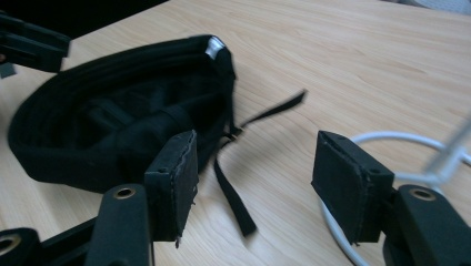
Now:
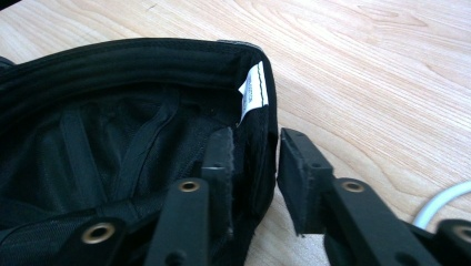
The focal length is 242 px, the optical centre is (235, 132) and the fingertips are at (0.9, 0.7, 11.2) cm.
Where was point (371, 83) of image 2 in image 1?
[321, 85]
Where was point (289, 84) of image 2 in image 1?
[269, 84]
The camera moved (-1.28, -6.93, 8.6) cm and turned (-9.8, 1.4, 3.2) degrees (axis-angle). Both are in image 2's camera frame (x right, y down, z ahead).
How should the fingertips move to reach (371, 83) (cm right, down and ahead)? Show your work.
Same point in image 1: (321, 85)
Lens distortion: small
Without the rotation = (321, 85) rotated by (9.8, -1.4, -3.2) degrees = (315, 36)
Shift in x = 315 - 371 = -56 px
Pixels from centre = 315 - 235 = 80 px
Depth = (focal length · move right - pixels from centre · move ahead) / shift = (242 · (-1.28) - 80 · 8.6) / (-56) = (-309.76 - 688) / (-56) = -997.76 / (-56) = 17.8 cm
Right of the camera = (x - centre x) · depth / focal length = (371 - 235) · 17.8 / 242 = 10.0 cm
Down from the camera = (y - centre y) · depth / focal length = (83 - 132) · 17.8 / 242 = -3.6 cm
From the fingertips = (right, down, depth) - fingertips = (10.0, -3.6, 17.8) - (0.9, 0.7, 11.2) = (9.1, -4.3, 6.6) cm
Between the fingers? no
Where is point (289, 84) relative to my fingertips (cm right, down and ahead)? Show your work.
Same point in image 1: (269, 84)
Lens distortion: small
Without the rotation = (269, 84) rotated by (9.8, -1.4, -3.2) degrees = (261, 37)
Shift in y = 37 - 84 = -47 px
Pixels from centre = 37 - 132 = -95 px
Depth = (focal length · move down - pixels from centre · move ahead) / shift = (242 · (-6.93) - (-95) · 8.6) / (-47) = (-1677.06 - (-817)) / (-47) = -860.06 / (-47) = 18.3 cm
Right of the camera = (x - centre x) · depth / focal length = (289 - 235) · 18.3 / 242 = 4.1 cm
Down from the camera = (y - centre y) · depth / focal length = (84 - 132) · 18.3 / 242 = -3.6 cm
From the fingertips = (right, down, depth) - fingertips = (4.1, -3.6, 18.3) - (0.9, 0.7, 11.2) = (3.2, -4.3, 7.1) cm
Between the fingers? no
